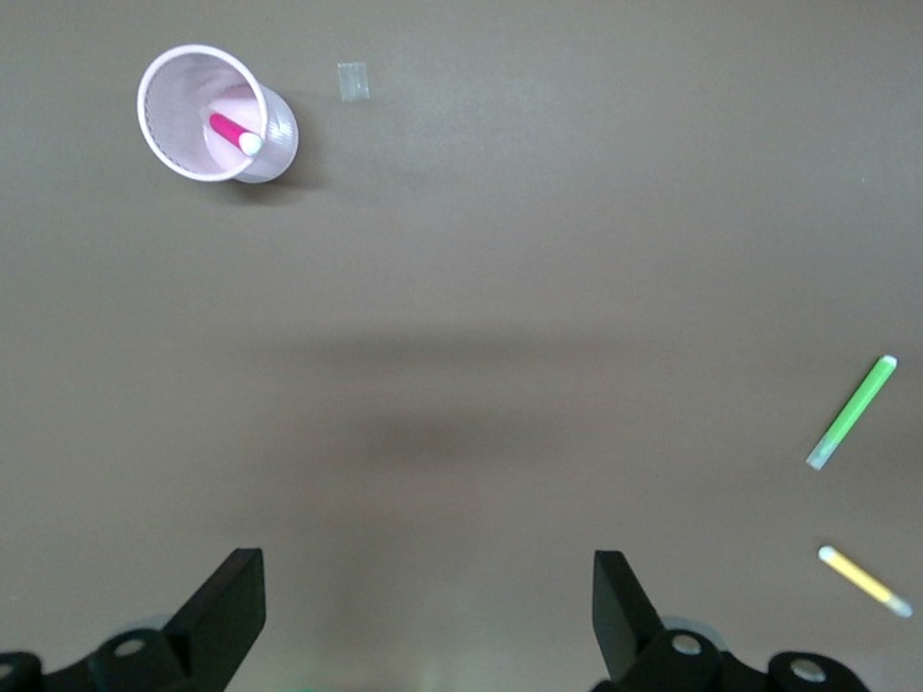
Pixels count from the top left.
To bring the fingertips to the pink marker, the gripper must move 183 mm to the left, 217 mm up and 289 mm forward.
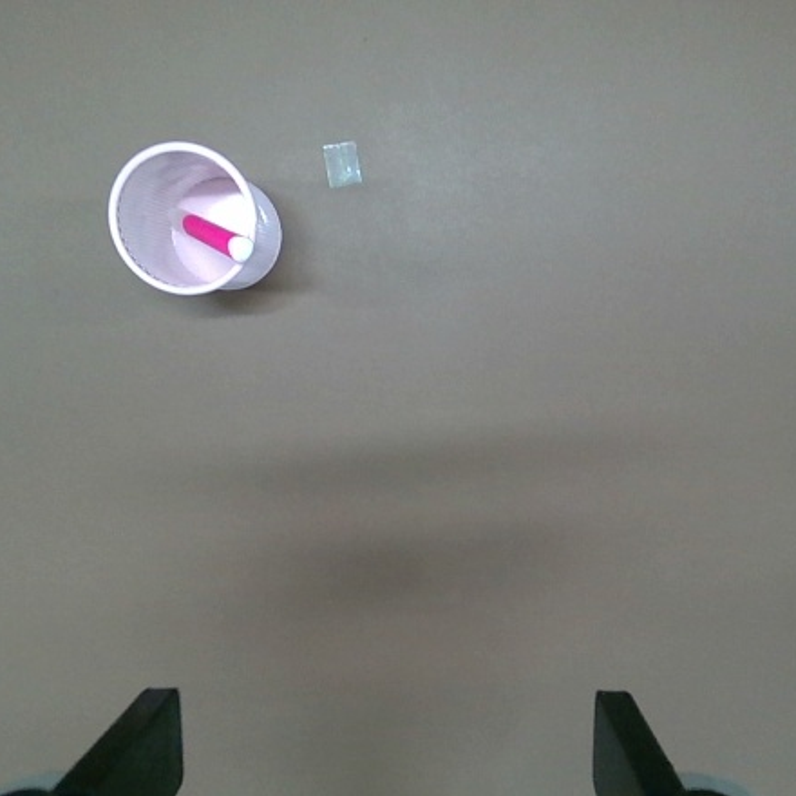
To bring the fingertips to the pink marker, the gripper must move 134 mm to the left, 171 mm up and 323 mm forward.
